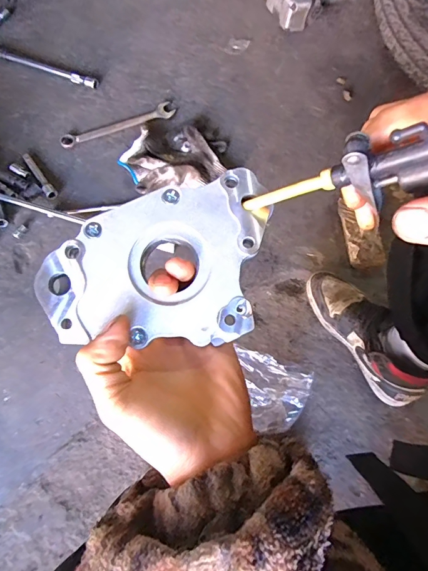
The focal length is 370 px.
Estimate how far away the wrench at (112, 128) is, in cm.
80.4
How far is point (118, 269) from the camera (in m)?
0.23
